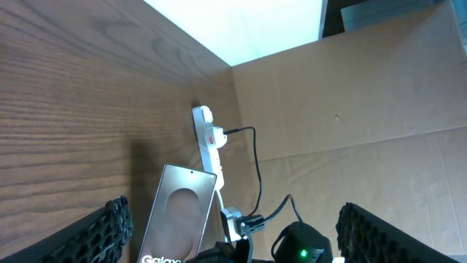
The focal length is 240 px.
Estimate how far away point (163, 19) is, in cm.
52.1
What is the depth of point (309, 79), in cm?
88.9
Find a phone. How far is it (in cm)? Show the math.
Pixel: (185, 190)
Edge pixels: (151, 211), (204, 225)
Apparent size = √((204 − 151)² + (225 − 211)²) = 55 px
Physical size ≈ 7.7 cm
Distance from the camera = focal length × physical size / apparent size = 240 × 7.7 / 55 = 33.6 cm
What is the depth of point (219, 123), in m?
0.726
